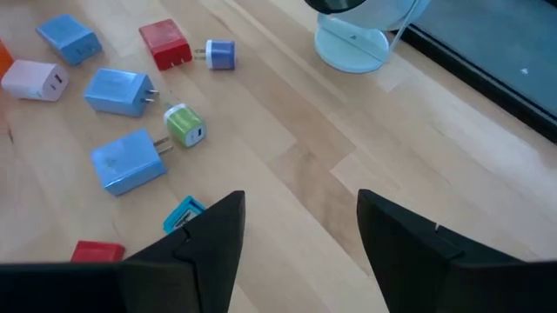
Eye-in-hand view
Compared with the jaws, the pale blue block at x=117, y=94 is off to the left.
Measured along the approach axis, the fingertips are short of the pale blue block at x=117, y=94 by 8.3 inches.
